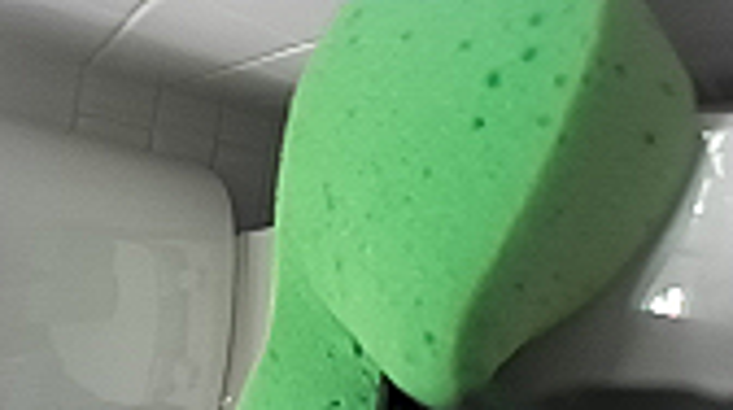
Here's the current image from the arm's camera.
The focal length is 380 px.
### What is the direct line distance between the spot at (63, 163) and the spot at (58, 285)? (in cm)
9.5 cm

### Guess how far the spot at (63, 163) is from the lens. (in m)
0.298 m

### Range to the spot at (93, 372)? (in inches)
11.8 in

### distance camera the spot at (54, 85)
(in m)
0.392 m

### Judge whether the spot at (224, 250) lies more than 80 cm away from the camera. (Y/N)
N

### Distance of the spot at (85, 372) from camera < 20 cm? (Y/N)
N

